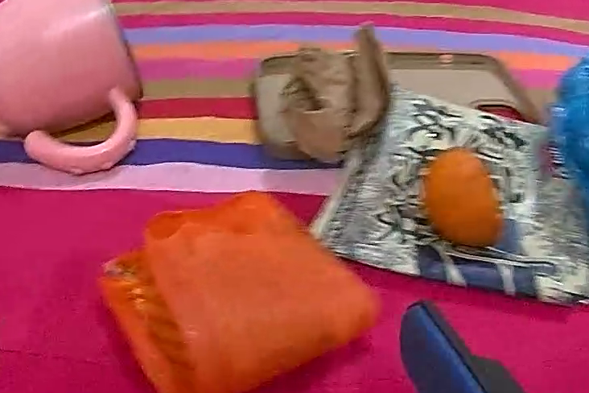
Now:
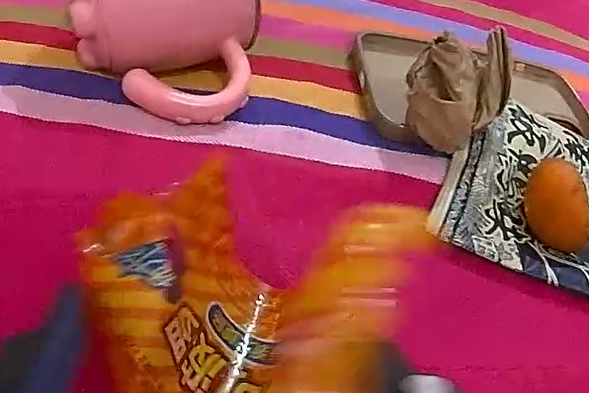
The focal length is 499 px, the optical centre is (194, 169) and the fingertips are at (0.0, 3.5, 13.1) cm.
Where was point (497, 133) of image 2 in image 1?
[392, 132]
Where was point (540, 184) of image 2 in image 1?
[437, 178]
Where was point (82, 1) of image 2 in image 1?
out of view
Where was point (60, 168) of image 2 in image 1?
out of view
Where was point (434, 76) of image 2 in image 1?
[305, 89]
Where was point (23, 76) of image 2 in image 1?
out of view
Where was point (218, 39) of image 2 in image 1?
[100, 93]
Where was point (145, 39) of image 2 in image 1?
[32, 104]
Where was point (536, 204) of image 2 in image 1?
[434, 200]
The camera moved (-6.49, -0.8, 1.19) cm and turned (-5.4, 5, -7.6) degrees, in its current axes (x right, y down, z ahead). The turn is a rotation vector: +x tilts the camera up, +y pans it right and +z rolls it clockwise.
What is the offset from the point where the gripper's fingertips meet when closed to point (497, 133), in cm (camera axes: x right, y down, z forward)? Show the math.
In image 1: (392, 132)
Lens distortion: too large to triangulate
Estimated depth ≈ 19.0 cm
Right of the camera ≈ 13.4 cm
Down from the camera ≈ -1.6 cm
From the fingertips = (right, down, depth) - fingertips = (13.4, -1.6, 19.0) - (0.0, 3.5, 13.1) = (13.4, -5.1, 5.9) cm
If I closed now, would that point be between the fingertips? no
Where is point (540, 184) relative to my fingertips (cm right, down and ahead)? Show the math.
In image 1: (437, 178)
Lens distortion: too large to triangulate
Estimated depth ≈ 16.3 cm
Right of the camera ≈ 13.7 cm
Down from the camera ≈ 0.6 cm
From the fingertips = (right, down, depth) - fingertips = (13.7, 0.6, 16.3) - (0.0, 3.5, 13.1) = (13.7, -2.9, 3.2) cm
If I closed now, would that point be between the fingertips? no
